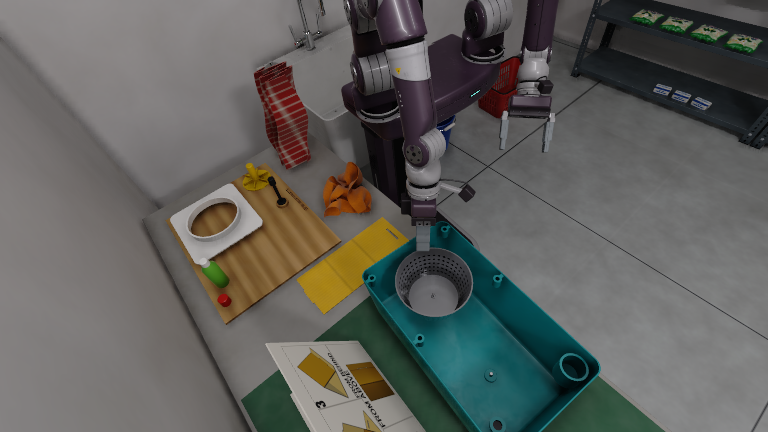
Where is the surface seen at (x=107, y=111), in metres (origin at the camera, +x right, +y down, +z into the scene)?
(-1.090, -0.412, 1.445)

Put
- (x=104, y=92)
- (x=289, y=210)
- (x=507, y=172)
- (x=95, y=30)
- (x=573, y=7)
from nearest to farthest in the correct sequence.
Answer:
(x=289, y=210) < (x=95, y=30) < (x=104, y=92) < (x=507, y=172) < (x=573, y=7)

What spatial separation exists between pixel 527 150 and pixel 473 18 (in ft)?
5.265

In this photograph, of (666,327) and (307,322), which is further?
(666,327)

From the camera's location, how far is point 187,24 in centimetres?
145.4

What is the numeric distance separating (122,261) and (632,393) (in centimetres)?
183.0

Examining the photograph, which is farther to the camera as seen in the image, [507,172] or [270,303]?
[507,172]

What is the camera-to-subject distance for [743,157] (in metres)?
2.189

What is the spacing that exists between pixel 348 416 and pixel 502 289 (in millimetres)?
417

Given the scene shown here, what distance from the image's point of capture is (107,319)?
0.548m

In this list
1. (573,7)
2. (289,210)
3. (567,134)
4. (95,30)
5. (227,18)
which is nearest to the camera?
(289,210)

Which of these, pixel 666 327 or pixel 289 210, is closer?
pixel 289 210

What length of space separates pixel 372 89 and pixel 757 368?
191.5cm

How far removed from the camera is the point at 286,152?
125.3cm

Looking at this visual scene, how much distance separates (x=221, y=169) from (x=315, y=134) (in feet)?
2.101

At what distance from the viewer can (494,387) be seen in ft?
2.639

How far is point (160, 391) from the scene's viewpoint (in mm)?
550

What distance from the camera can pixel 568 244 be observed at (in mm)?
1944

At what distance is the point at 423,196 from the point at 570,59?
9.821 ft

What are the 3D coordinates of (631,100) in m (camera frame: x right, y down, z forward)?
(1.767, -0.825, 2.616)

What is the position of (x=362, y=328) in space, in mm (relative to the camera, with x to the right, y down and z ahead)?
(-54, 283, 922)

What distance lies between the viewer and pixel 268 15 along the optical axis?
5.359 ft

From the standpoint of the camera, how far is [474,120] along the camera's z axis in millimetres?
2655
